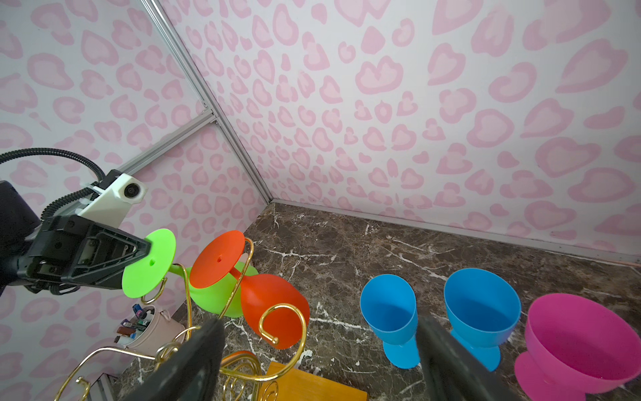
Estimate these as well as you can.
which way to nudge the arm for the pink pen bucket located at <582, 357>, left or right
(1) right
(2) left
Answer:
1
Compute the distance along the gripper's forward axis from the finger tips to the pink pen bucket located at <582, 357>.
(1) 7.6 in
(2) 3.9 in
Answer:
2
